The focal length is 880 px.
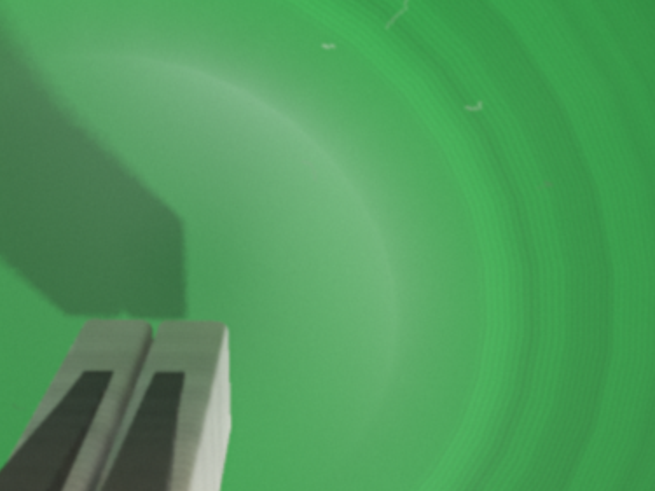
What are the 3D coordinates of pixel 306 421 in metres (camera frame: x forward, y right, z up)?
(0.125, -0.003, -0.025)

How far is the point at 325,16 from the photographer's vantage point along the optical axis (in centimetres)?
10.2

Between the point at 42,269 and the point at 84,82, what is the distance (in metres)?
0.026

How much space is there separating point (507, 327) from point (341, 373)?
23 mm

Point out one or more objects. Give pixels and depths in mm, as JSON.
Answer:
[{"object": "bowl", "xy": [371, 221], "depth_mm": 113}]

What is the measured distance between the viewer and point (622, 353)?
0.109 m

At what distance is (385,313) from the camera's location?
11.8cm

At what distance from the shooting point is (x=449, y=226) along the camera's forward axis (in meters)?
0.113

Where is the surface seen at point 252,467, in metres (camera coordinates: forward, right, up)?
(0.129, -0.011, -0.032)

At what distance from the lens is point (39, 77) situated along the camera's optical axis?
0.106 meters

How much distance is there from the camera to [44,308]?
119 mm

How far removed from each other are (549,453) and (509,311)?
21 millimetres

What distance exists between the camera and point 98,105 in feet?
0.353

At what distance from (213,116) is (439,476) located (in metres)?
0.061

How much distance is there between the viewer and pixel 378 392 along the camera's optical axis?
0.404 ft
